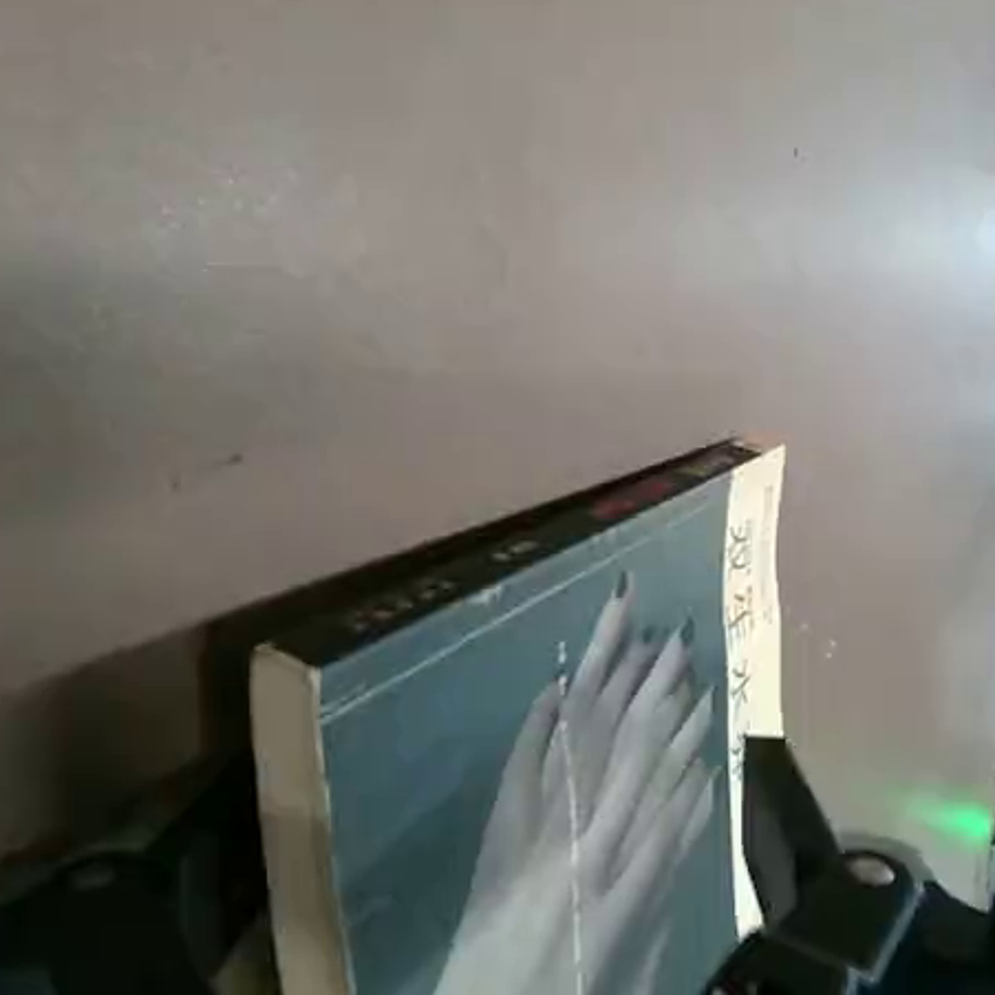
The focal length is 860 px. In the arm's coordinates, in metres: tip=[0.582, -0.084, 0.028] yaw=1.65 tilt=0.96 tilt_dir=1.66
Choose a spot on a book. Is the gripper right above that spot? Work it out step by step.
Book: pixel (499, 742)
Going straight down, the gripper lands at: (508, 750)
Offset right in the image ≈ -0.003 m
Offset up in the image ≈ 0.002 m
Image right, in the arm's axes = (cos(yaw), sin(yaw)) = (cos(1.65), sin(1.65)) = (-0.079, 0.997)
Image up, in the arm's axes = (-sin(yaw), cos(yaw)) = (-0.997, -0.079)
Move = offset right × image right + offset up × image up = -0.003 × (-0.079, 0.997) + 0.002 × (-0.997, -0.079) = (-0.002, -0.003) m
Goal = tip + move = (0.582, -0.084) + (-0.002, -0.003) = (0.580, -0.087) m
Length of the move = √((-0.002)² + (-0.003)²) = 0.004 m
Lined up (within 0.02 m)? 0.004 < 0.02, so yes
